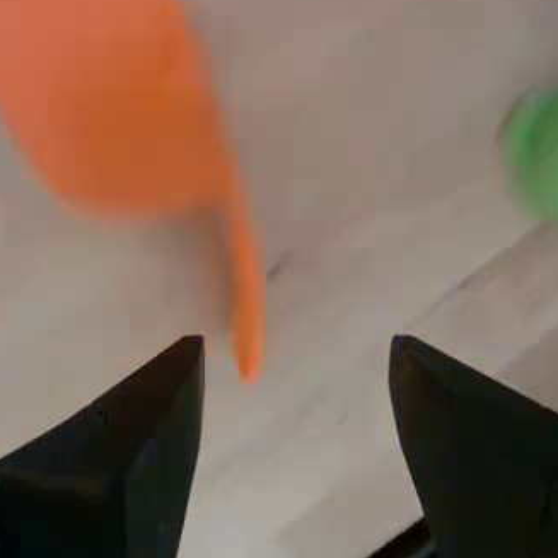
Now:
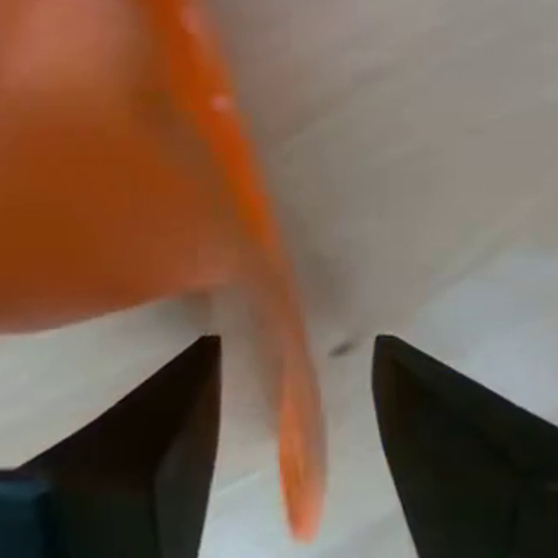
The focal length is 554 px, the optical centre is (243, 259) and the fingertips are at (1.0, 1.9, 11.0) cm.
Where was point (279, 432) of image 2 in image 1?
[235, 328]
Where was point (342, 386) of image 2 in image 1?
[277, 297]
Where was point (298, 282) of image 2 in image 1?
[250, 224]
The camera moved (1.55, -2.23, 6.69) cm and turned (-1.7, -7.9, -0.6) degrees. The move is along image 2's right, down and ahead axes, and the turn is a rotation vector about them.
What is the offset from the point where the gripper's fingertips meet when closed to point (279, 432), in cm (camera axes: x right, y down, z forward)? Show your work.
In image 1: (235, 328)
Lens distortion: small
Corrected for the turn = (235, 328) rotated by (1.7, 7.9, 0.6) degrees = (311, 312)
Parallax in y = 312 − 432 = -120 px
Pixels from centre = 312 − 259 = 53 px
Depth = (focal length × move down − pixels from centre × move ahead) ÷ parallax = (554 × (-2.23) − 53 × 6.69) ÷ (-120) = (-1235.42 − 354.57) ÷ (-120) = -1589.99 ÷ (-120) = 13.2 cm
Right of the camera = (x − centre x) × depth ÷ focal length = (279 − 243) × 13.2 ÷ 554 = 0.9 cm
Down from the camera = (y − centre y) × depth ÷ focal length = (432 − 259) × 13.2 ÷ 554 = 4.1 cm
Offset = (right, down, depth) − fingertips = (0.9, 4.1, 13.2) − (1.0, 1.9, 11.0) = (-0.1, 2.2, 2.2) cm
Between the fingers? no
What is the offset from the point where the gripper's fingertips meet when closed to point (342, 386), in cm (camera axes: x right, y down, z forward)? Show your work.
In image 1: (277, 297)
Lens distortion: small
Corrected for the turn = (277, 297) rotated by (1.7, 7.9, 0.6) degrees = (354, 282)
Parallax in y = 282 − 386 = -104 px
Pixels from centre = 282 − 259 = 23 px
Depth = (focal length × move down − pixels from centre × move ahead) ÷ parallax = (554 × (-2.23) − 23 × 6.69) ÷ (-104) = (-1235.42 − 153.87) ÷ (-104) = -1389.29 ÷ (-104) = 13.4 cm
Right of the camera = (x − centre x) × depth ÷ focal length = (342 − 243) × 13.4 ÷ 554 = 2.4 cm
Down from the camera = (y − centre y) × depth ÷ focal length = (386 − 259) × 13.4 ÷ 554 = 3.1 cm
Offset = (right, down, depth) − fingertips = (2.4, 3.1, 13.4) − (1.0, 1.9, 11.0) = (1.4, 1.2, 2.4) cm
Between the fingers? no
